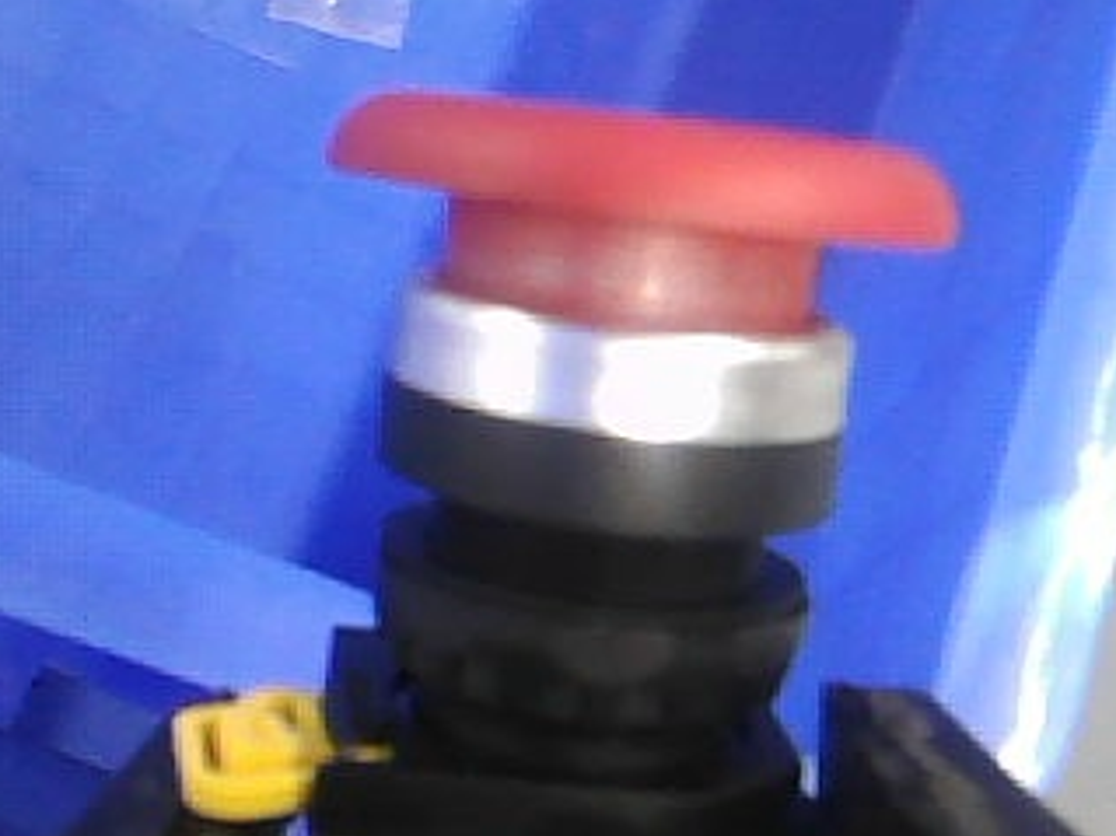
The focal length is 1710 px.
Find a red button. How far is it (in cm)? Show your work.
Pixel: (592, 218)
Endpoints: (627, 326), (650, 118)
Size in pixels = sqrt((650 - 627)^2 + (326 - 118)^2) = 209 px
Physical size ≈ 1.2 cm
Depth = focal length * physical size / size in pixels = 1710 * 1.2 / 209 = 9.8 cm
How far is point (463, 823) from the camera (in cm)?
10.0
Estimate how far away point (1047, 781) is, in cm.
18.2
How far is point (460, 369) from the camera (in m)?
0.099
